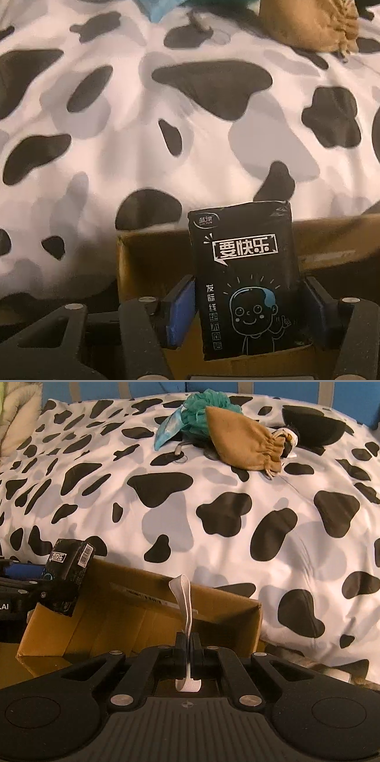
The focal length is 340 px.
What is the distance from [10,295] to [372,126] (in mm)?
385

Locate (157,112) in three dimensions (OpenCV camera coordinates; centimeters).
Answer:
(-2.8, -6.2, 26.6)

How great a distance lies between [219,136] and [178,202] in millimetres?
63

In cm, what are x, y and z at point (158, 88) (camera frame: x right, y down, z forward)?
(-2.9, -8.7, 27.8)

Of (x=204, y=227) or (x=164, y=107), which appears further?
(x=164, y=107)

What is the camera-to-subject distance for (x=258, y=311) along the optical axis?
132 millimetres

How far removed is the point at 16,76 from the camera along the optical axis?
27.4 cm

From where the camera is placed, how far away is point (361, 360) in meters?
0.06

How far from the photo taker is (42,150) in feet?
0.78

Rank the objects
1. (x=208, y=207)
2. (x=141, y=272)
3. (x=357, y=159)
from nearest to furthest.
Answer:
1. (x=141, y=272)
2. (x=208, y=207)
3. (x=357, y=159)

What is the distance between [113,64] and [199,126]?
10.2cm

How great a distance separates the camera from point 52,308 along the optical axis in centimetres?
29.5

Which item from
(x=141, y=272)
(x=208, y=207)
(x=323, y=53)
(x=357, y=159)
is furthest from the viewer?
(x=323, y=53)

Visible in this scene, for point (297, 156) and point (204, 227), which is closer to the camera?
point (204, 227)

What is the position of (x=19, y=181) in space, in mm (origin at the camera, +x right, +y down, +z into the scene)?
(-131, -8, 233)

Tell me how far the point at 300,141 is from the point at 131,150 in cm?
14.2

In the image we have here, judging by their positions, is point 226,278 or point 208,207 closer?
point 226,278

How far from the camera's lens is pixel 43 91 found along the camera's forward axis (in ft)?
0.88

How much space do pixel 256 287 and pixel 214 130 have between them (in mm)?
161

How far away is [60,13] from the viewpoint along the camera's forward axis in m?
0.33

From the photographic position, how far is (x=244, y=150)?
0.873 ft

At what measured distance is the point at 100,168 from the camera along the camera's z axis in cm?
24.4

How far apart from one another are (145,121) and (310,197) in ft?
0.49
